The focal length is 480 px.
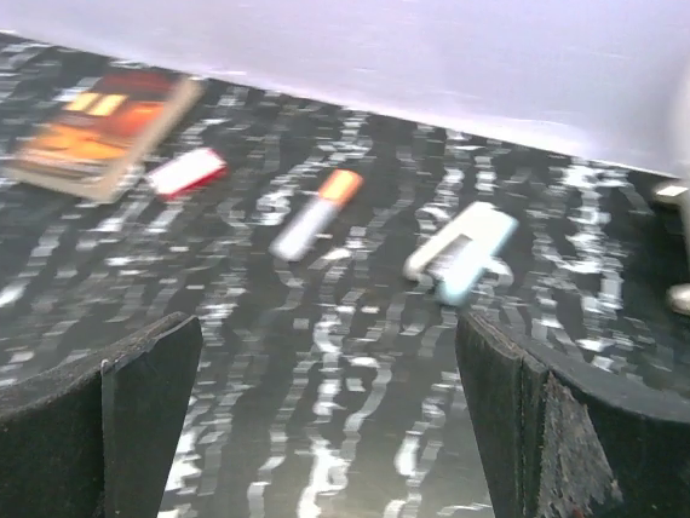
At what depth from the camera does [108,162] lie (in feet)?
1.57

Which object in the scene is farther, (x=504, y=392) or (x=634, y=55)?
(x=634, y=55)

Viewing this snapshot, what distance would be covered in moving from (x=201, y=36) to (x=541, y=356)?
0.60 metres

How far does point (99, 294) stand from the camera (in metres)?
0.41

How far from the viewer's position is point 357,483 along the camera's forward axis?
1.058 feet

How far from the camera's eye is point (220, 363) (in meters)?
0.37

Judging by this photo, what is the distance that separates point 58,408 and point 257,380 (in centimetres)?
29.7

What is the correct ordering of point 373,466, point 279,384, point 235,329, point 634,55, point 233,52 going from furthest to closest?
point 233,52
point 634,55
point 235,329
point 279,384
point 373,466

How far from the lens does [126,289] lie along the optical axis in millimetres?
415

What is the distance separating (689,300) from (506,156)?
0.719ft

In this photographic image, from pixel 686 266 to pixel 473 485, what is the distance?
28.3 cm

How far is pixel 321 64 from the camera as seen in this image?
55.2 centimetres

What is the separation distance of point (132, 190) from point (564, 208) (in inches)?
17.17

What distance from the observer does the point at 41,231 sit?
1.492 feet

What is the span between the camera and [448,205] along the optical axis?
1.552 feet

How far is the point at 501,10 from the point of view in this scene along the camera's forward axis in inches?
17.29

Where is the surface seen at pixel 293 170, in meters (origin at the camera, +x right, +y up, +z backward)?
(-0.055, 0.094, -0.504)

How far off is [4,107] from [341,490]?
1.950ft

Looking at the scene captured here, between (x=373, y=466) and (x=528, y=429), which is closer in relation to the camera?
(x=528, y=429)

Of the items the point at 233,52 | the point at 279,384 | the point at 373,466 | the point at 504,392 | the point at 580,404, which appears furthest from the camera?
the point at 233,52

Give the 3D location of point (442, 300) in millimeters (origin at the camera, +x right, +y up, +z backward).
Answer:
(82, -35, -401)

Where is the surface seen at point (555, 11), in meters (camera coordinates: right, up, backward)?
(0.187, 0.221, -0.424)

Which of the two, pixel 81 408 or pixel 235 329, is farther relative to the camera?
pixel 235 329
